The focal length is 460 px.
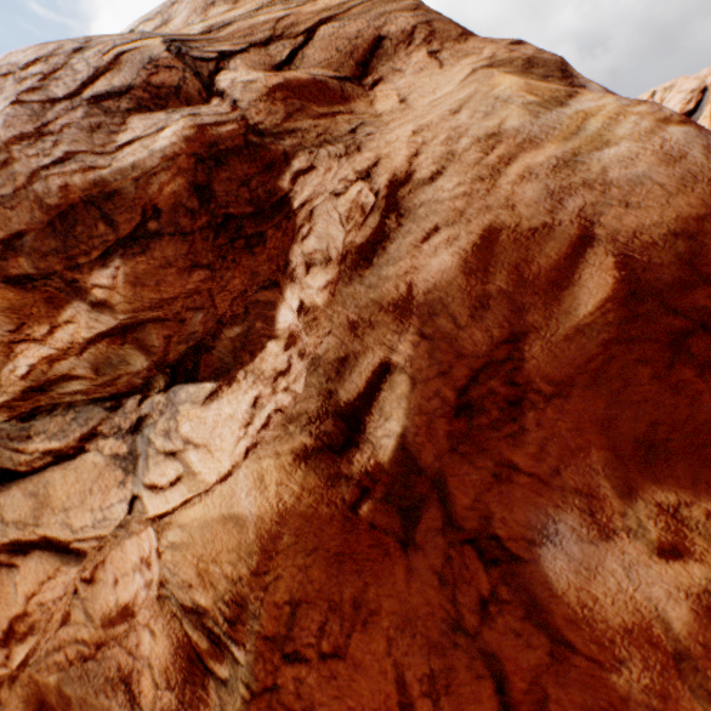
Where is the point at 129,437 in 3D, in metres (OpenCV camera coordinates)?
(-4.11, 1.48, 8.06)

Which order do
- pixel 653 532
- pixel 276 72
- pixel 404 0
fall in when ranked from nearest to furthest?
pixel 653 532 → pixel 276 72 → pixel 404 0

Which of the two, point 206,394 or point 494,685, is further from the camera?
point 206,394

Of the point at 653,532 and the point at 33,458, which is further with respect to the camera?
the point at 33,458

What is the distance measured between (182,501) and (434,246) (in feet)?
18.6

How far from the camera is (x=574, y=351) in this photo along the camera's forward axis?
7015mm

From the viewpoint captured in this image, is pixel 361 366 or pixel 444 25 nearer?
pixel 361 366

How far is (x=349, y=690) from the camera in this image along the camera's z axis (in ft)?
20.9

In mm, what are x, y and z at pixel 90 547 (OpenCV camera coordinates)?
(-4462, 3219, 7492)

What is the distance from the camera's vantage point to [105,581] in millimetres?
7280

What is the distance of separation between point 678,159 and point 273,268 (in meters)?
6.63

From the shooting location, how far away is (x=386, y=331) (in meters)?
7.60

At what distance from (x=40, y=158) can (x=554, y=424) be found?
11359 millimetres

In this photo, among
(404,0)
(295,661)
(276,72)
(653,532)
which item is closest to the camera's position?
(295,661)

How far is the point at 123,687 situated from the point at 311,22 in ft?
50.7

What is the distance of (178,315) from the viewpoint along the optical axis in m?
8.95

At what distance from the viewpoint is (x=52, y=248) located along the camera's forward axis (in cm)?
949

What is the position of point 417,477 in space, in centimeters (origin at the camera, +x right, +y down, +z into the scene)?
(92, 186, 727)

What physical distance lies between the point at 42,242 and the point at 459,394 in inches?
368

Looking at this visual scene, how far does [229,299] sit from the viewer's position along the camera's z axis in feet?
28.5

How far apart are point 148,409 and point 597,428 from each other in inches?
299

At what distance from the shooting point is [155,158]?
8839 millimetres

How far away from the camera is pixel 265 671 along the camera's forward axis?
6304mm
